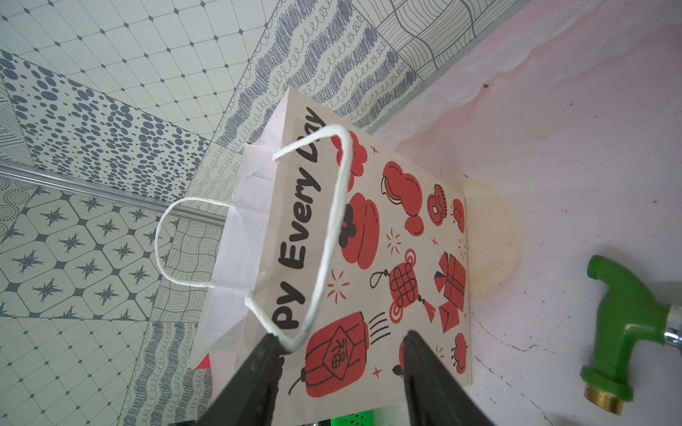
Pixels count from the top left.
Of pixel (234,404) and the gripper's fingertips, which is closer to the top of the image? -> the gripper's fingertips
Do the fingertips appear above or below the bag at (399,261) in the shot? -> below
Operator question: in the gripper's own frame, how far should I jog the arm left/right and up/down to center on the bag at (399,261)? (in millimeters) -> 54 millimeters to the right, 50 millimeters down
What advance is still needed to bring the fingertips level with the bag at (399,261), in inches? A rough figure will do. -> 4 inches
